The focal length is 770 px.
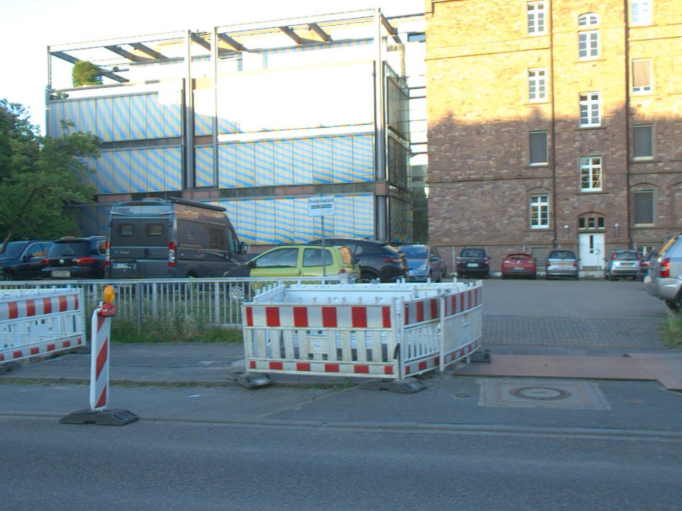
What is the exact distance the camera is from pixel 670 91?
46887mm

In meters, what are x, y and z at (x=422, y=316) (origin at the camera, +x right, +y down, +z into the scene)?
(1.05, 0.74, 9.94)

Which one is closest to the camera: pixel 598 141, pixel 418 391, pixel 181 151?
pixel 418 391

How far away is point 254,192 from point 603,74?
23.6m

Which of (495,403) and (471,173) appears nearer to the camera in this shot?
(495,403)

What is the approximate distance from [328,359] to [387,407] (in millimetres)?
3474

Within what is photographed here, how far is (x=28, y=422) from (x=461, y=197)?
43.2 m

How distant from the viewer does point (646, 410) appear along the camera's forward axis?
834 centimetres

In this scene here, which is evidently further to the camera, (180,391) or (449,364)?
(449,364)

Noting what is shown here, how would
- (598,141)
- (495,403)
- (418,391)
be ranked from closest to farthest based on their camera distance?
1. (495,403)
2. (418,391)
3. (598,141)

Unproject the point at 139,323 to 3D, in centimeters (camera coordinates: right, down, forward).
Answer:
(-393, 127, 1489)

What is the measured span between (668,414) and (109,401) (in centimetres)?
598

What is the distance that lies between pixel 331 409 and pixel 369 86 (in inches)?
1737

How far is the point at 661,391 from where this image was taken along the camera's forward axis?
30.2ft

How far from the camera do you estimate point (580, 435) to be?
24.9 ft

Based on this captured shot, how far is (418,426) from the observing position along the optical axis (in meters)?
7.92

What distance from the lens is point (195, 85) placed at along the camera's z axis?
55.5 m

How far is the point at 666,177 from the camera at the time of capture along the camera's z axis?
154ft

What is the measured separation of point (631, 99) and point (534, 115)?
5.66 metres

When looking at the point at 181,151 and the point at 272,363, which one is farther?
the point at 181,151

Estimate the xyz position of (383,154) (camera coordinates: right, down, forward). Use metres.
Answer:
(2.81, -6.43, 51.65)

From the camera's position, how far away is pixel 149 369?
1169 cm

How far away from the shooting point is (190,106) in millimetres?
55293
